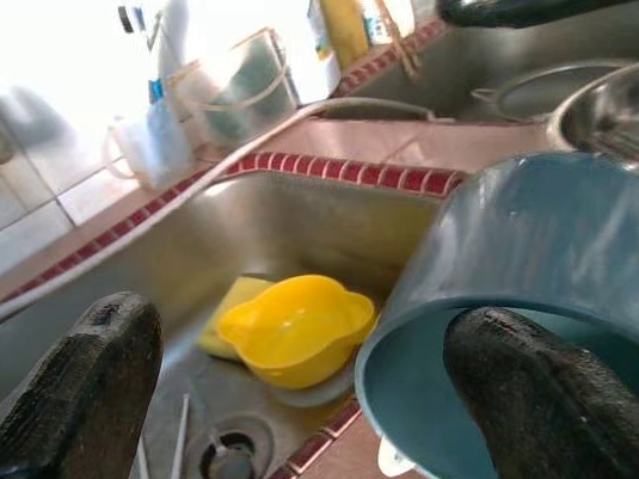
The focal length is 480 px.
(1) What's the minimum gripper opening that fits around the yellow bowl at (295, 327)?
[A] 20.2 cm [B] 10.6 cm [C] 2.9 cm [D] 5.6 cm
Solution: B
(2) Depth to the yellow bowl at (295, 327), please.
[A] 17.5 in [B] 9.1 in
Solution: A
